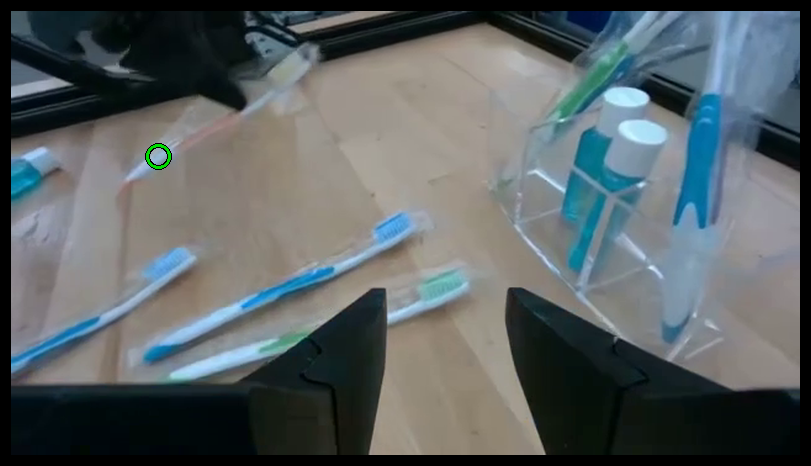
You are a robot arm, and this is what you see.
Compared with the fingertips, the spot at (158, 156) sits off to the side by 26.0 cm to the left.
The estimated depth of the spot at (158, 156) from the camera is 39.4 cm.
